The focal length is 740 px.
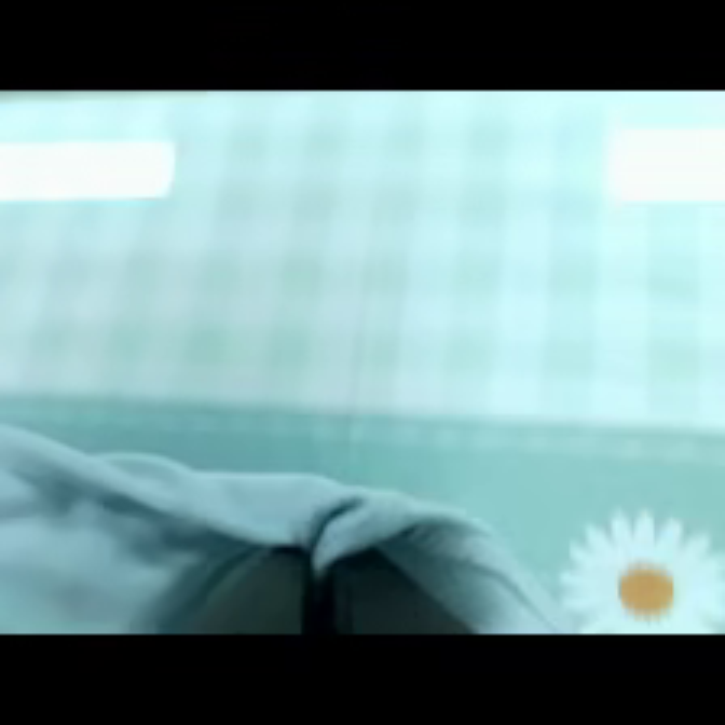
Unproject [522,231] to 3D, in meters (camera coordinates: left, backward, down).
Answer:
(-0.185, -0.661, -0.153)

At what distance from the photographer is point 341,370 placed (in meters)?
0.645

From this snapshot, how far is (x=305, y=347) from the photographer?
0.659 meters

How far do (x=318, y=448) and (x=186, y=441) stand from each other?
4.52 inches

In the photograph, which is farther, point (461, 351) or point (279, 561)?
point (461, 351)

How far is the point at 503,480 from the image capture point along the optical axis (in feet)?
1.917

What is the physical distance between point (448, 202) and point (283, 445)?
27.6cm

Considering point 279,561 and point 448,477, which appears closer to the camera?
point 279,561

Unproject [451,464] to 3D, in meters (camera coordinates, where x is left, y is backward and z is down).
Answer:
(-0.110, -0.596, 0.050)

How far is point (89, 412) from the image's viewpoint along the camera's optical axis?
0.662 m

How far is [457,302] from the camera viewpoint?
64.8 cm

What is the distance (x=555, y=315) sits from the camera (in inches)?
24.73

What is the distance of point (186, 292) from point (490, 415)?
30.6cm

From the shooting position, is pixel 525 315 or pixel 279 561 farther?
pixel 525 315

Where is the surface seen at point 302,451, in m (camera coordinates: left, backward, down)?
(0.010, -0.619, 0.041)

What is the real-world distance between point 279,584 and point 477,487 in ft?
1.492

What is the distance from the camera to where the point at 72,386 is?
676 mm

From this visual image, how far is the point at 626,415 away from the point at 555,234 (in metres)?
0.177

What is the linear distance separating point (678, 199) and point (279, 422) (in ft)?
1.276

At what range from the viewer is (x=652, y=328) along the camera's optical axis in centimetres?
60.8

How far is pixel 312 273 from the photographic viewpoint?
68.6 cm
